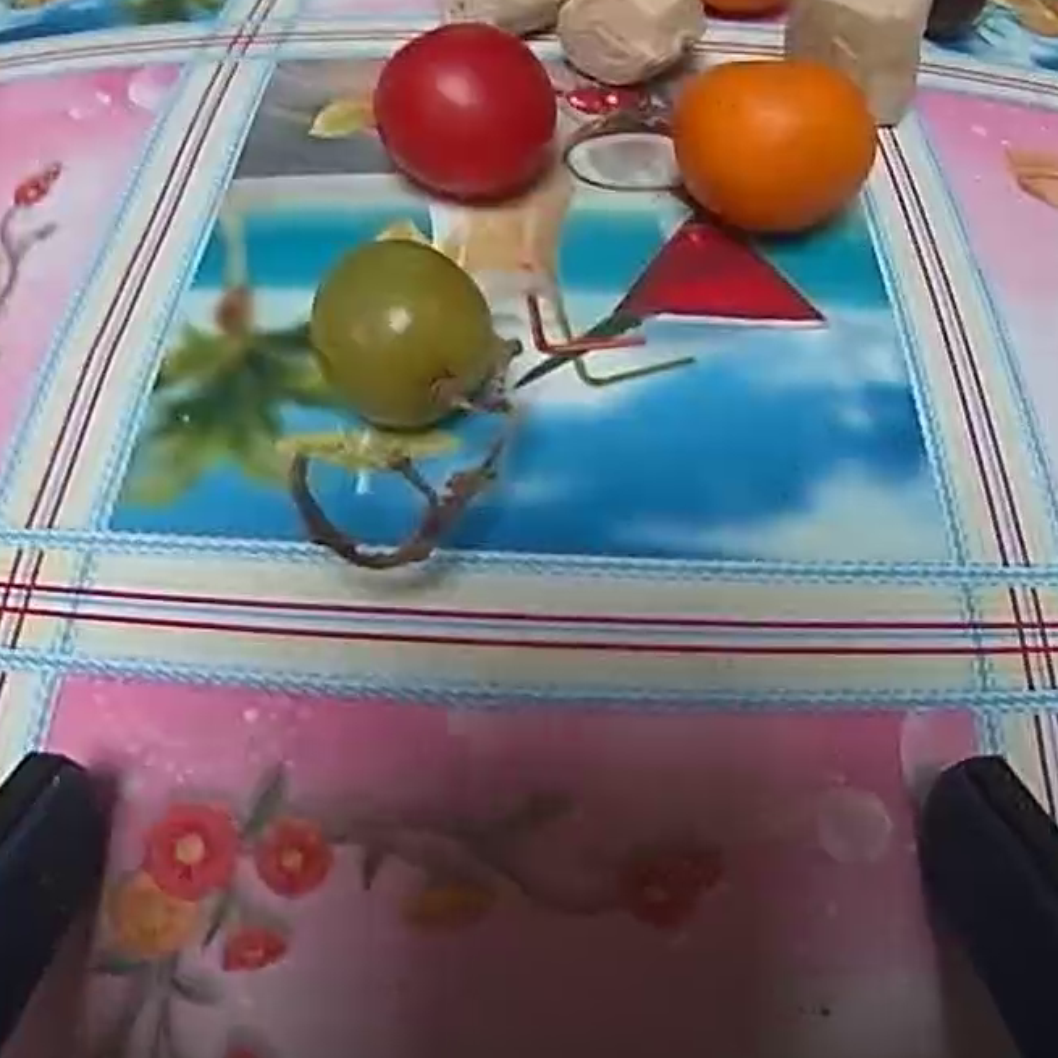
Q: Does a push to the right in the image carry the orange seen at x=771, y=134 toward or away from the green fruit seen at x=404, y=338? Format: JSON
A: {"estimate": "away from"}
Q: Sliding a ruler held flat across the picture from its top edge downward, which of the orange seen at x=771, y=134 or the green fruit seen at x=404, y=338 does the ruler reach first? Format: JSON
A: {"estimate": "the orange"}
Q: Suppose the orange seen at x=771, y=134 gets flicked horizontally so it leaves the picture as soon as possible. Does it go left or right? Format: JSON
A: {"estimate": "right"}
